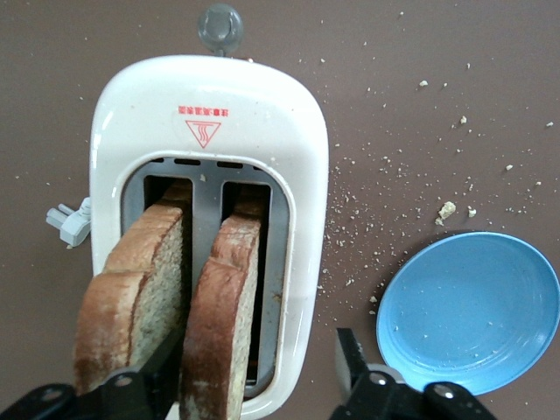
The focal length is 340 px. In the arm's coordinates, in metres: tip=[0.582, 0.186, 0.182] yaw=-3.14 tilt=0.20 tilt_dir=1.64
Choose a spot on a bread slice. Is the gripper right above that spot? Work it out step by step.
Bread slice: pixel (135, 302)
Spot straight below the gripper: (263, 305)
Offset right in the image ≈ -0.045 m
Offset up in the image ≈ 0.039 m
Image right, in the arm's axes = (cos(yaw), sin(yaw)) = (cos(-3.14), sin(-3.14)) = (-1.000, -0.002)
Image up, in the arm's axes = (-sin(yaw), cos(yaw)) = (0.002, -1.000)
Move = offset right × image right + offset up × image up = -0.045 × (-1.000, -0.002) + 0.039 × (0.002, -1.000) = (0.045, -0.039) m
Target = tip + move = (0.582, 0.186) + (0.045, -0.039) = (0.627, 0.147) m
Distance to move = √(0.045² + (-0.039)²) = 0.060 m
Lined up (within 0.02 m)? 0.060 ≥ 0.02, so no
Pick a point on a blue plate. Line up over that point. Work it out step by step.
Blue plate: pixel (469, 310)
Spot straight below the gripper: (263, 305)
Offset right in the image ≈ 0.220 m
Offset up in the image ≈ -0.107 m
Image right, in the arm's axes = (cos(yaw), sin(yaw)) = (cos(-3.14), sin(-3.14)) = (-1.000, -0.002)
Image up, in the arm's axes = (-sin(yaw), cos(yaw)) = (0.002, -1.000)
Move = offset right × image right + offset up × image up = 0.220 × (-1.000, -0.002) + (-0.107) × (0.002, -1.000) = (-0.220, 0.107) m
Target = tip + move = (0.582, 0.186) + (-0.220, 0.107) = (0.362, 0.293) m
Distance to move = √((-0.220)² + 0.107²) = 0.245 m
Already lined up (within 0.02 m)? 0.245 ≥ 0.02, so no
